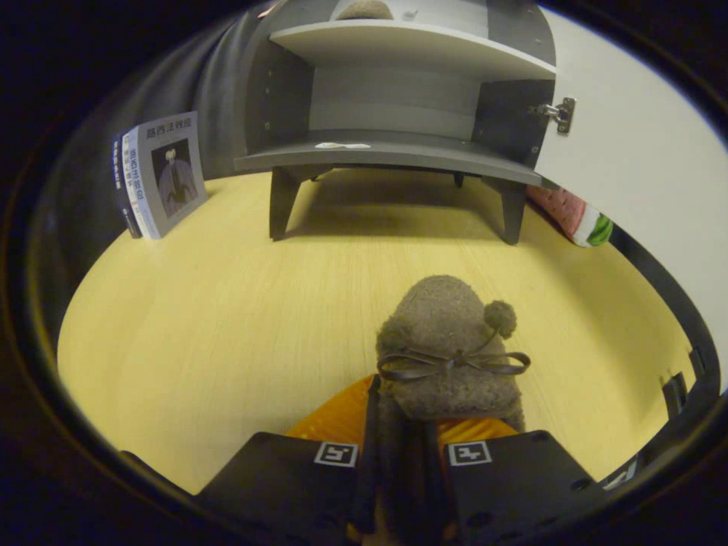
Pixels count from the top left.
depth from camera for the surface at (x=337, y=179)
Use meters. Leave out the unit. 0.513
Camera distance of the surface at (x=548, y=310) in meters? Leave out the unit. 0.228
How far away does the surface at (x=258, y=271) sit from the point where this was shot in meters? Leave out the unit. 0.274
